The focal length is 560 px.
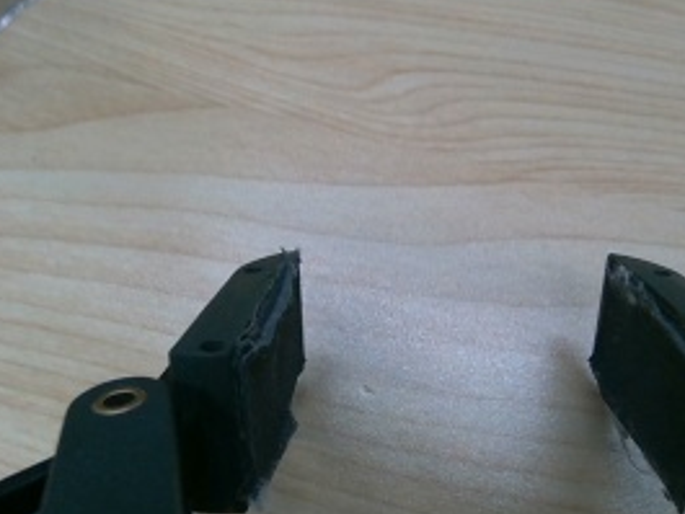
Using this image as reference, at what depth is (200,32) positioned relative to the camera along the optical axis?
16.7 cm

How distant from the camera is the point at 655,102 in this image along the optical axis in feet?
0.456

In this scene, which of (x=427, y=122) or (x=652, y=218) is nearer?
(x=652, y=218)

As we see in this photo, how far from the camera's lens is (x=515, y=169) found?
132 mm

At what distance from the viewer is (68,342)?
0.120 metres

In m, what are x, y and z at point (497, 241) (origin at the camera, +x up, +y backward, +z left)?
(0.003, -0.122, -0.035)

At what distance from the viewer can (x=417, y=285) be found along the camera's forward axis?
119mm

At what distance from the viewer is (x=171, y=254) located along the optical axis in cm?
12.9

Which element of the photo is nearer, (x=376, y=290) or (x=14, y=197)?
(x=376, y=290)

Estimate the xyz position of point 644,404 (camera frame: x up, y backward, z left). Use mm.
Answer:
(-21, -77, -44)

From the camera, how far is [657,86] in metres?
0.142

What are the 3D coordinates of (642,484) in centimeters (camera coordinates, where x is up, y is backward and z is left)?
(-4.1, -9.4, -5.4)

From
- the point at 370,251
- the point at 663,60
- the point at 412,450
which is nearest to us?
the point at 412,450

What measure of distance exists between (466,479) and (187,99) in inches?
4.58

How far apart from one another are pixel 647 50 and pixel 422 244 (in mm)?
90

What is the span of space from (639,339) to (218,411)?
0.196ft

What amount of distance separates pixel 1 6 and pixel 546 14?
15.6cm

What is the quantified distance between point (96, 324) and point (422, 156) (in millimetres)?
81

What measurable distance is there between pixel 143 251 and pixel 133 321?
0.056 ft

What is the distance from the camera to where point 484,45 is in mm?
155

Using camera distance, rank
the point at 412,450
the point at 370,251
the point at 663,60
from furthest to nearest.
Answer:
the point at 663,60
the point at 370,251
the point at 412,450

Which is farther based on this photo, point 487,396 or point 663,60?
point 663,60

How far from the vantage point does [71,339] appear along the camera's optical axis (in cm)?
12.0
